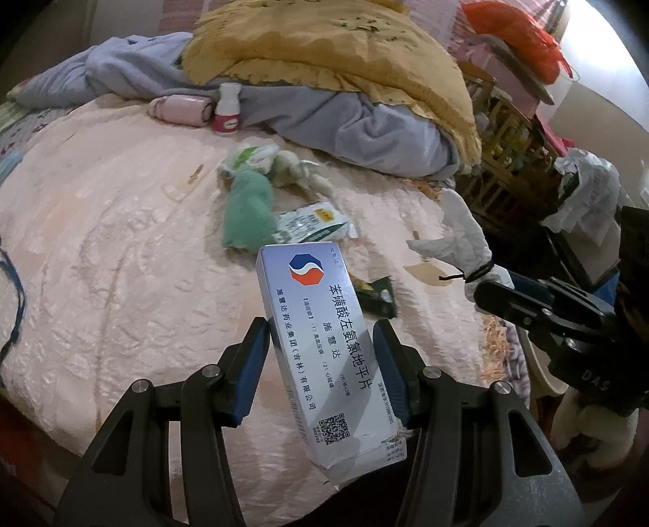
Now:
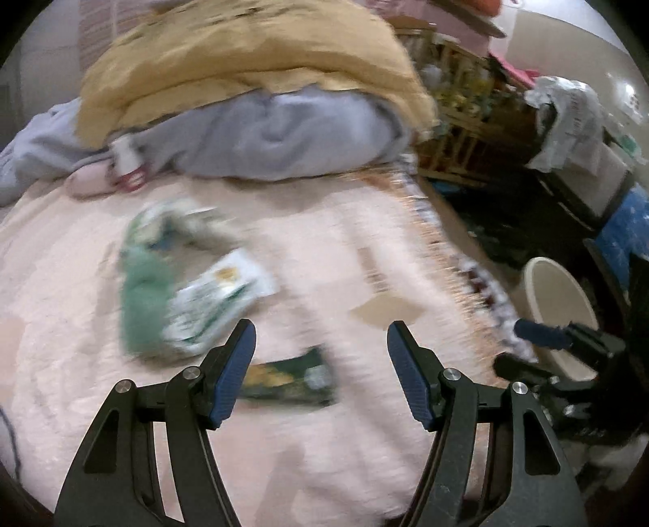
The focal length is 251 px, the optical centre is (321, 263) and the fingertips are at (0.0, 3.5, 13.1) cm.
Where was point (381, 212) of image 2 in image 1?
[429, 212]
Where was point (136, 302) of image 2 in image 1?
[249, 209]
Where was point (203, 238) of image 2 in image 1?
[307, 184]
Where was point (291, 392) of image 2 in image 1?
[373, 295]
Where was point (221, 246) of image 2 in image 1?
[315, 196]
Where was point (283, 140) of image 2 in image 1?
[376, 137]
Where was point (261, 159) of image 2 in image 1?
[356, 145]
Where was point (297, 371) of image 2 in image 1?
[375, 287]
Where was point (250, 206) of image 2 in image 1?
[336, 176]
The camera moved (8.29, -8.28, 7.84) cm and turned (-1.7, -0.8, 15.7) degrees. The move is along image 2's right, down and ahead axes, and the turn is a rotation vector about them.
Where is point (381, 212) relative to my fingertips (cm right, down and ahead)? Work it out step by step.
Same point in image 1: (429, 212)
Lens distortion: too large to triangulate
Depth ≈ 32.6 cm
Right of the camera ≈ 8.2 cm
Down from the camera ≈ -6.9 cm
Offset = (right, down, depth) − fingertips = (8.2, -6.9, 32.6) − (0.0, 3.5, 13.1) = (8.2, -10.4, 19.5) cm
Is that point where the fingertips would close? no
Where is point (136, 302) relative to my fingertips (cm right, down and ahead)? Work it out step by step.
Same point in image 1: (249, 209)
Lens distortion: too large to triangulate
Depth ≈ 18.2 cm
Right of the camera ≈ -17.0 cm
Down from the camera ≈ 3.6 cm
Offset = (right, down, depth) − fingertips = (-17.0, 3.6, 18.2) − (0.0, 3.5, 13.1) = (-17.0, 0.1, 5.1) cm
Is that point where the fingertips would close? no
